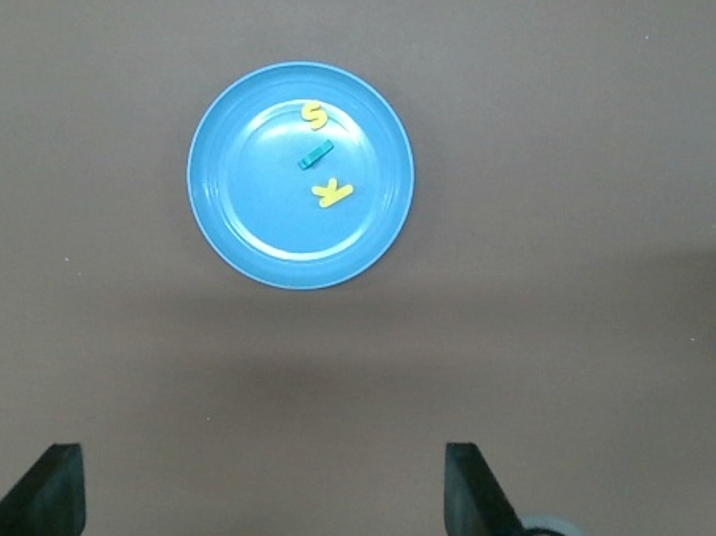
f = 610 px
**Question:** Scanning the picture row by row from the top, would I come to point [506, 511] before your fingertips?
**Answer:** No.

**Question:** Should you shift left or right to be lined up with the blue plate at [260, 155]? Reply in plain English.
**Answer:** Left, as far as I can tell.

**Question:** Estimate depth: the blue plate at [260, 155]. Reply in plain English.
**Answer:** Its depth is about 550 mm.

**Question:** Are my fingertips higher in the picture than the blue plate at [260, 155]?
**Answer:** No.

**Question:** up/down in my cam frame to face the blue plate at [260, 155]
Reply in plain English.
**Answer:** Up, as the camera sees it.

